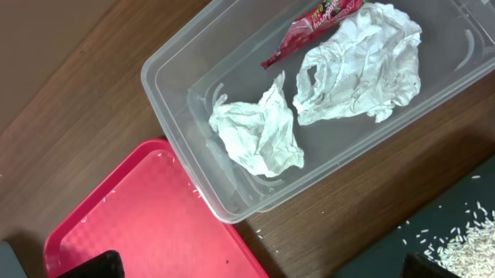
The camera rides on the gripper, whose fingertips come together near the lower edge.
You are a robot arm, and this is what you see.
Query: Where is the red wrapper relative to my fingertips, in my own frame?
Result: right: 2.1 inches / up: 2.9 inches / forward: 10.9 inches
